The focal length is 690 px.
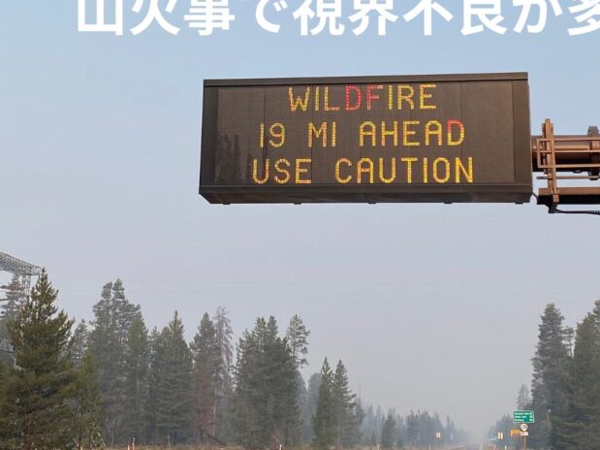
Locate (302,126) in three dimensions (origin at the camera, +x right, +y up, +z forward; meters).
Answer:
(0.06, 1.70, 12.05)

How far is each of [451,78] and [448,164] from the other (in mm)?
1575

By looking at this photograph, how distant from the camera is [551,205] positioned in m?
11.4

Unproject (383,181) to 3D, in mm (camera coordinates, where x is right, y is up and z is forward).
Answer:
(1397, 725, 11519)

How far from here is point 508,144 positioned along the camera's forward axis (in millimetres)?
11472

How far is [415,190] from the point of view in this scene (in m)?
11.4

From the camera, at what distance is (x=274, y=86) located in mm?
12337

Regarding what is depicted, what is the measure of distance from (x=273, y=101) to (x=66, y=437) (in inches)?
1231

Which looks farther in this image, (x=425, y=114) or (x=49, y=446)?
(x=49, y=446)

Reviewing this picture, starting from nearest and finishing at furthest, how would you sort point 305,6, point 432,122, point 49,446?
point 432,122 → point 305,6 → point 49,446

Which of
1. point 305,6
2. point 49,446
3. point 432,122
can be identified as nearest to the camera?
point 432,122

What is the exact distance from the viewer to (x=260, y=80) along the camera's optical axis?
12460 mm

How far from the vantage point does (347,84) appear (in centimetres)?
1207

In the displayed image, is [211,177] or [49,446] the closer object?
[211,177]

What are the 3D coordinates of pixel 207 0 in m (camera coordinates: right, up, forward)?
(-2.44, 6.04, 19.10)

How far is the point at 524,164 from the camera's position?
37.3 ft

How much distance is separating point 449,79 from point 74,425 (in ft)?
119

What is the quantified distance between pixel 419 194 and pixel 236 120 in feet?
11.4

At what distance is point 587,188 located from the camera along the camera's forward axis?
36.9ft

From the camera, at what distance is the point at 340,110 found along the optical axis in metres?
12.0

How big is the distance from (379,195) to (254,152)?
2299 mm

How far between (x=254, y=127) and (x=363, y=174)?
6.96ft

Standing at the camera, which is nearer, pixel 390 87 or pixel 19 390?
pixel 390 87
